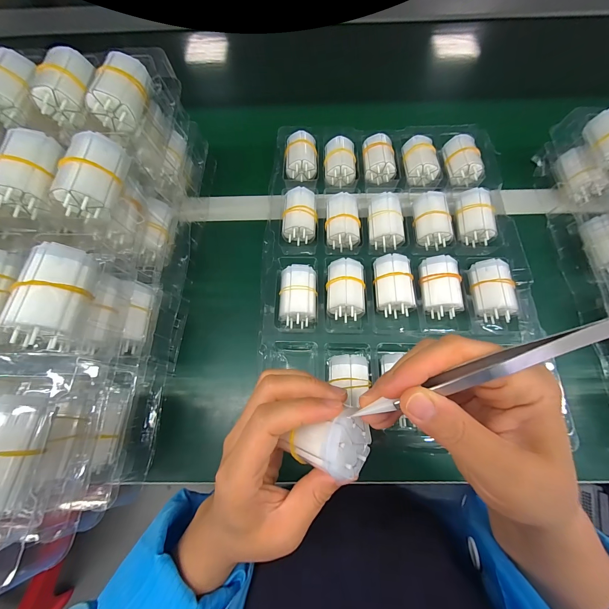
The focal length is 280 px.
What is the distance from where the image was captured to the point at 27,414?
158 mm

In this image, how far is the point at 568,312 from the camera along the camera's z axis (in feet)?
1.041

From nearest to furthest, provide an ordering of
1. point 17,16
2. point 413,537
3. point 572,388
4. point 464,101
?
point 413,537 < point 572,388 < point 17,16 < point 464,101

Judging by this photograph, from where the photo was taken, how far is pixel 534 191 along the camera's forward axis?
36.9 cm

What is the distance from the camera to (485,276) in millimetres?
294

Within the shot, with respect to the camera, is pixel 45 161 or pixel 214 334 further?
pixel 214 334

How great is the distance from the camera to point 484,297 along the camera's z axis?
0.956 feet

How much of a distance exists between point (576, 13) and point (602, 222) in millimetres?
1023

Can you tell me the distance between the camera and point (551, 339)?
0.121 metres

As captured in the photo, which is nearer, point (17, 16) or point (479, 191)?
point (479, 191)

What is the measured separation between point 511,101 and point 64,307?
152.3 centimetres

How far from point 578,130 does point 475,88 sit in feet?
3.707

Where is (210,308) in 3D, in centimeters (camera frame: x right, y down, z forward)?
(-11.6, 0.5, 35.0)

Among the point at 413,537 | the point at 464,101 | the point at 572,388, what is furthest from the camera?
the point at 464,101

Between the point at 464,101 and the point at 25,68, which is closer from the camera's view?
the point at 25,68

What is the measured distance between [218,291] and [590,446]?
0.437 m

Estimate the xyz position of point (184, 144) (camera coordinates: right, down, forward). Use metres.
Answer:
(-0.138, -0.184, 0.326)

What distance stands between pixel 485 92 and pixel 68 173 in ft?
4.921

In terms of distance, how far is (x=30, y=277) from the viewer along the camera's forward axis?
0.172 meters

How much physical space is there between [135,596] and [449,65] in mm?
1765

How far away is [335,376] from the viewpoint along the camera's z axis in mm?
269

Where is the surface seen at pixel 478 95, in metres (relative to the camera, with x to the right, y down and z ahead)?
(0.716, -0.856, 1.162)

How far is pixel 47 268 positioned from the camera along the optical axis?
178 mm
